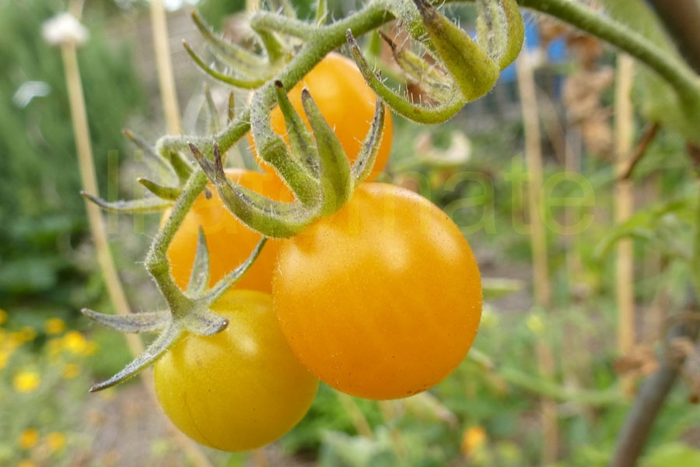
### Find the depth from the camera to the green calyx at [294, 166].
10.9 centimeters.

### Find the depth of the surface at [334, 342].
10.7 centimeters.

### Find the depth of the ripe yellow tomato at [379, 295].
10.6 centimeters.

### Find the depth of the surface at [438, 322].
10.7 centimeters.

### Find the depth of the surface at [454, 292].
10.8 centimeters.

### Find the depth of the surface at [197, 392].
11.6 centimeters.

